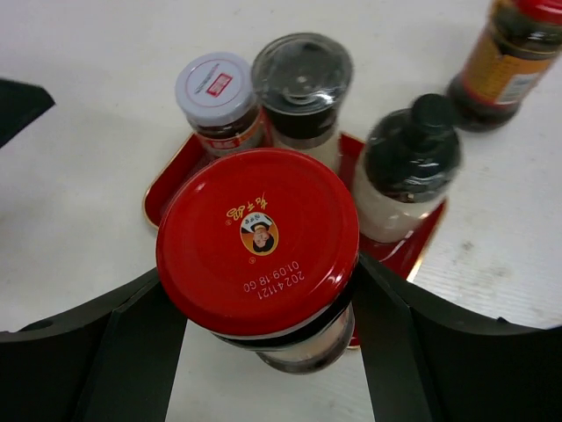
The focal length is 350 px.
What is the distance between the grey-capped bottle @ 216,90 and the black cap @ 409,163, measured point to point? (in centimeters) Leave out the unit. 14.8
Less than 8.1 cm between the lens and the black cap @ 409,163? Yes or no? no
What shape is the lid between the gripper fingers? The lid is round.
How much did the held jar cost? Can't tell from the photo.
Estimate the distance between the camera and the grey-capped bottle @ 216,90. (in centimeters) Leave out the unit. 25.5
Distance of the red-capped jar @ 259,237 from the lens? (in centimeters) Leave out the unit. 10.8
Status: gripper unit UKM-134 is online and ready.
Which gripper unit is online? Gripper unit UKM-134 is online.
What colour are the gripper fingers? The gripper fingers are black.
